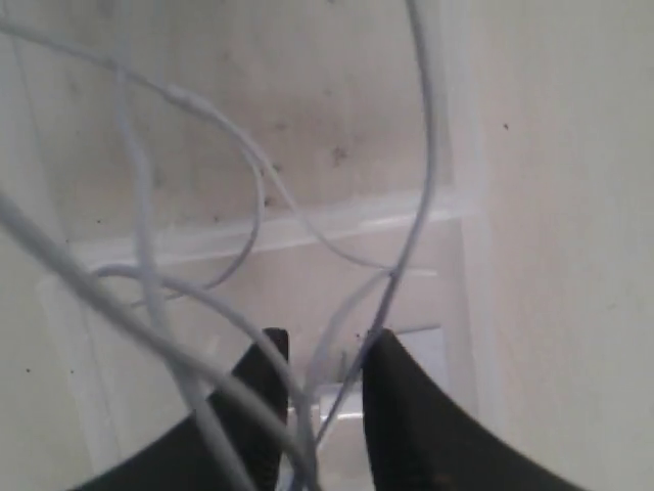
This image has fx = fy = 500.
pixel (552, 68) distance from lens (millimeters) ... 136
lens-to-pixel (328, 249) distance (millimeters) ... 138
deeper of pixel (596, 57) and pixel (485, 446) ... pixel (596, 57)
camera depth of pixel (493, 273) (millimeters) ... 144
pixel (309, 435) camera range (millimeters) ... 145
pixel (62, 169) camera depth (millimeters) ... 128
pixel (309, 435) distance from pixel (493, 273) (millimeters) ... 70
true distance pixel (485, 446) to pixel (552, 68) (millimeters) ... 104
